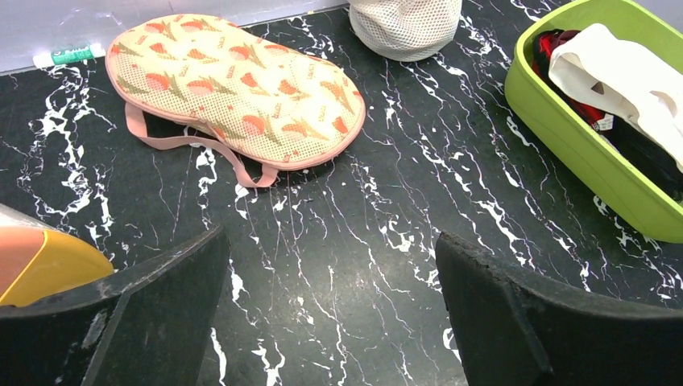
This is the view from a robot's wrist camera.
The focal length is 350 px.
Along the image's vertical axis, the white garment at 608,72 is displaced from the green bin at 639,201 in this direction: up.
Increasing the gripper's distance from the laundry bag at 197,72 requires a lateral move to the right.
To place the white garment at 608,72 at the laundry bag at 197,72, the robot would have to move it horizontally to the left in the image.
